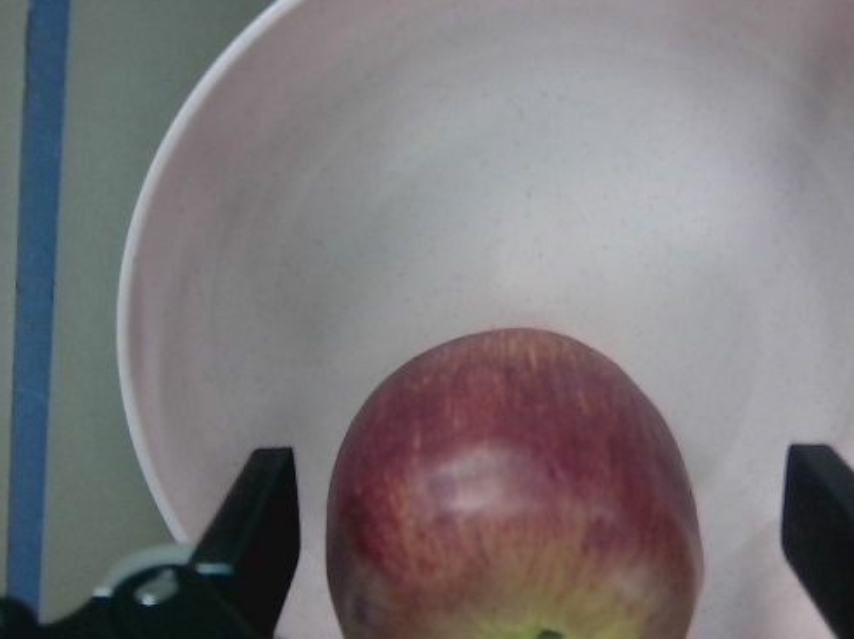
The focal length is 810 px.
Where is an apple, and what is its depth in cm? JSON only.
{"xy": [512, 529], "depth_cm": 13.3}
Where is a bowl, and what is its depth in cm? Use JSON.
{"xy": [631, 123], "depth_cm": 17.8}
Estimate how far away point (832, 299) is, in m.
0.187
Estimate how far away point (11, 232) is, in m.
0.198
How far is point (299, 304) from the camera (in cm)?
19.2
